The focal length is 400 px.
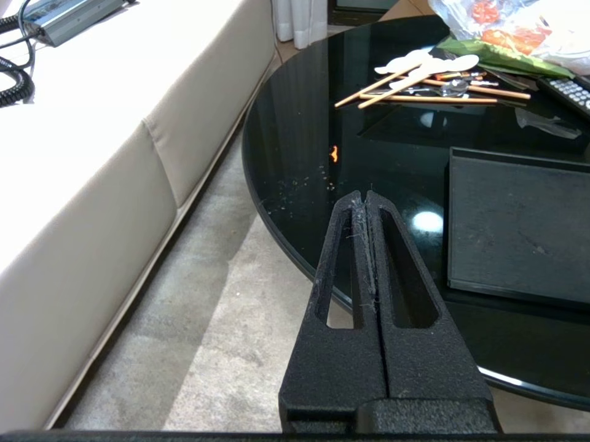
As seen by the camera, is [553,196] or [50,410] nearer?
[553,196]

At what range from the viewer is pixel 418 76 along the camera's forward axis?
2.539ft

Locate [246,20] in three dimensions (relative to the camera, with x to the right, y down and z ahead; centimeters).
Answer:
(-13.9, -58.1, 118.4)

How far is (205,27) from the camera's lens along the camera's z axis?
3.443ft

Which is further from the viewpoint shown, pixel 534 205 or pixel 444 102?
pixel 444 102

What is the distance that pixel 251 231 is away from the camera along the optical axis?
1.13 meters

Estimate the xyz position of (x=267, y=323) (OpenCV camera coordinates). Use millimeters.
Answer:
(-63, 238, 936)

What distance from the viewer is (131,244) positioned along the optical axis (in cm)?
84.6

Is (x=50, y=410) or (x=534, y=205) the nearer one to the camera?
(x=534, y=205)

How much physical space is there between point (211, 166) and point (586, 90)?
894mm

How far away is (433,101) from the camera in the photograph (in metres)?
0.72

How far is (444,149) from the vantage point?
0.62 m

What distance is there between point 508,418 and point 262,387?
0.49 m

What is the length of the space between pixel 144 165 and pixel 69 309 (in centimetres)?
30.9

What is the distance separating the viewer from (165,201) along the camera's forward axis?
95.2 centimetres

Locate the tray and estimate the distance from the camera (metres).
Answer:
(574, 233), 0.471 metres

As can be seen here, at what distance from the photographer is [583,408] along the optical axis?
0.35m

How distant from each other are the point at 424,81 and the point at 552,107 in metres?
0.23
